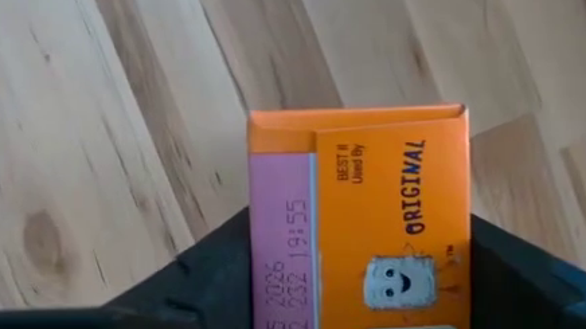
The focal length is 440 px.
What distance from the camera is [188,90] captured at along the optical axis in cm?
20.1

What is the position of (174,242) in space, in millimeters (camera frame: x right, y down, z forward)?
(-55, 36, 206)

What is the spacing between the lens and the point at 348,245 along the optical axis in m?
0.082

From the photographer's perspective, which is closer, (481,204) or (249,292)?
(249,292)

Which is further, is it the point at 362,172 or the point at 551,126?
the point at 551,126

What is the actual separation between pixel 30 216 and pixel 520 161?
0.758ft

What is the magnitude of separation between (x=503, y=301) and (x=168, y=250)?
164 millimetres

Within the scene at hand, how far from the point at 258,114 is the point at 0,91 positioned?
176 millimetres

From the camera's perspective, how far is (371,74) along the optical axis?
0.654ft

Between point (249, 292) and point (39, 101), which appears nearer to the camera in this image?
point (249, 292)

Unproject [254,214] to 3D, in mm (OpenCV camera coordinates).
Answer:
(-7, 9, 83)

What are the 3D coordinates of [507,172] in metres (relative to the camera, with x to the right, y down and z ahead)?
(0.102, 0.004, 0.202)

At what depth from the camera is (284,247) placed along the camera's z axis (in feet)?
0.272

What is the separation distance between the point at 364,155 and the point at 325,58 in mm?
127

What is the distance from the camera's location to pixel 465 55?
19.8 centimetres

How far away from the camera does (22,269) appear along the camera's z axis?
208 mm

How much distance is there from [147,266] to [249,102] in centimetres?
9.0

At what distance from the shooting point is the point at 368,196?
0.081 meters

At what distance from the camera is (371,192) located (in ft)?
0.267

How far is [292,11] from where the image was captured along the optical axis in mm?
198

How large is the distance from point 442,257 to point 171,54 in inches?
6.33
